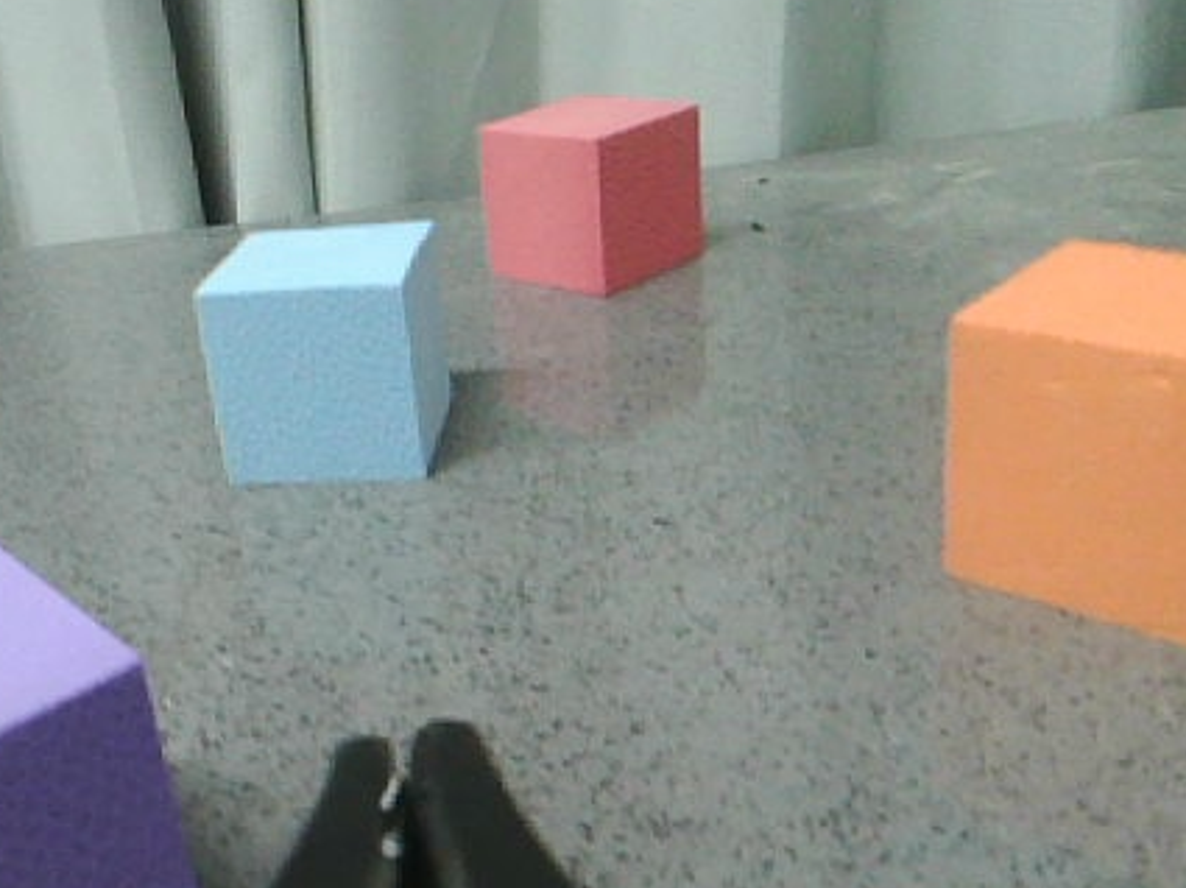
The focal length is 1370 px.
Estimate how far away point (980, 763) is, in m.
0.255
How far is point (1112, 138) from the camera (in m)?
0.628
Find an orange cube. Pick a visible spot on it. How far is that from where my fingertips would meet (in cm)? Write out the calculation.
Where the fingertips would meet: at (431, 836), depth ≈ 11.7 cm
Orange cube: at (1131, 434), depth ≈ 27.1 cm
Forward = object depth − fingertip depth = 27.1 − 11.7 = 15.4 cm
Right of the fingertips ≈ 14.1 cm
Down from the fingertips ≈ -3.7 cm
Straight-line distance = √(forward² + right² + down²) = √(15.4² + 14.1² + (-3.7)²) = 21.2 cm
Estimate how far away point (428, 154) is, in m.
0.693
